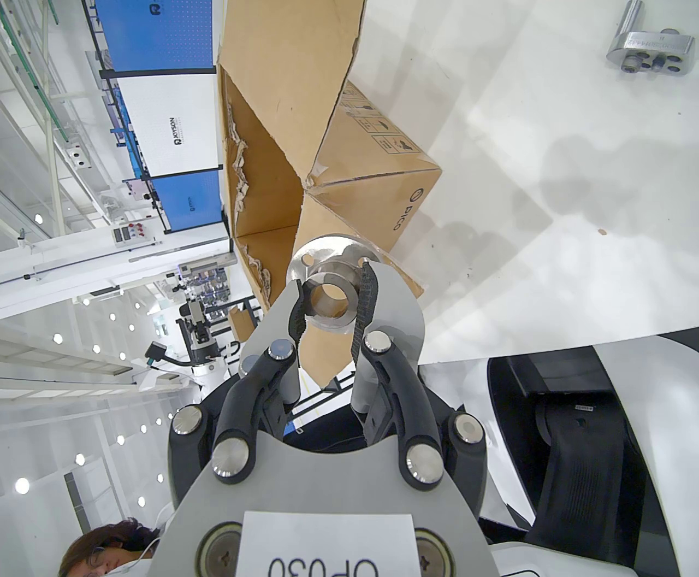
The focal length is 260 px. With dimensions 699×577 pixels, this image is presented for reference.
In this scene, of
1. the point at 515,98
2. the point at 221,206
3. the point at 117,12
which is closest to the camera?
the point at 515,98

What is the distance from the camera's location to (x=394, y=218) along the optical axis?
0.971ft

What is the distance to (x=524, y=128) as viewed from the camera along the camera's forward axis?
0.193 metres

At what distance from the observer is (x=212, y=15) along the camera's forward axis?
216.0cm

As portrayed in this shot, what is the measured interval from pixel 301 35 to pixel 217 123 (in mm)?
3785

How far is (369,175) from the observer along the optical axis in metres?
0.224

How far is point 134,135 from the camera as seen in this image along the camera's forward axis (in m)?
2.856

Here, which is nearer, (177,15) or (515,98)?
(515,98)

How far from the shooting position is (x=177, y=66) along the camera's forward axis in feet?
7.940

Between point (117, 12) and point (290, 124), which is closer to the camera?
point (290, 124)

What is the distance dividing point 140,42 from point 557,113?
3323 mm

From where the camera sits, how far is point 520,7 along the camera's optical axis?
16.7 centimetres

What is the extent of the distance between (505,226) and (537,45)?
13.7cm

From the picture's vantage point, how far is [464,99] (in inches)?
8.94

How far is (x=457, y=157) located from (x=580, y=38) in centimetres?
12.0

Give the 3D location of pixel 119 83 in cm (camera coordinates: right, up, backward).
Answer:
(-207.5, 183.9, -230.6)

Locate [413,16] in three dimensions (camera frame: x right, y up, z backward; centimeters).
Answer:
(7.7, 26.0, -24.2)

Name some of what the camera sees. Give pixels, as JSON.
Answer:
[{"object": "metal block", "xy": [648, 47]}, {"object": "metal flange", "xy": [316, 255]}]
